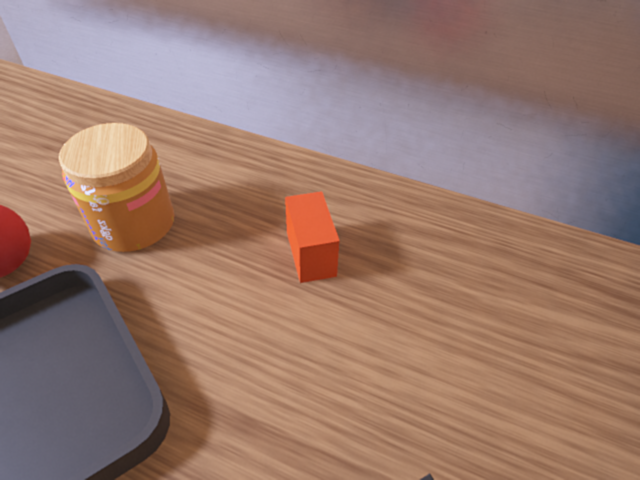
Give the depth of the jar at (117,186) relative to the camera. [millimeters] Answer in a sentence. Measured from the camera, the jar at (117,186) is 454 mm away.
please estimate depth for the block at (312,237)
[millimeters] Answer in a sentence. The camera sees the block at (312,237) at a depth of 462 mm.
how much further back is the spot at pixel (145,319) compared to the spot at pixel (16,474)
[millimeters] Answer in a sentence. Seen from the camera, the spot at pixel (145,319) lies further off than the spot at pixel (16,474) by about 95 mm.
